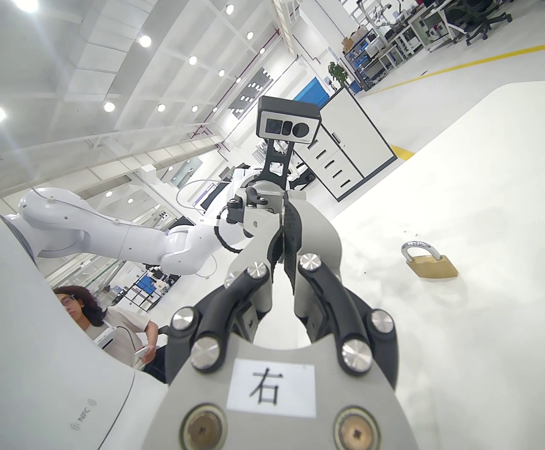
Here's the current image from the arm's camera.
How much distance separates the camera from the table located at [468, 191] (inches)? 11.4 in.
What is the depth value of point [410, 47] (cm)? 401.1 cm.
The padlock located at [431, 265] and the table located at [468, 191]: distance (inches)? 5.6 in.
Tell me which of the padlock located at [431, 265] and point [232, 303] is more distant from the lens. The padlock located at [431, 265].
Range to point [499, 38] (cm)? 206.4 cm.
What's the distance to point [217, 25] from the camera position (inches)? 153.1 in.
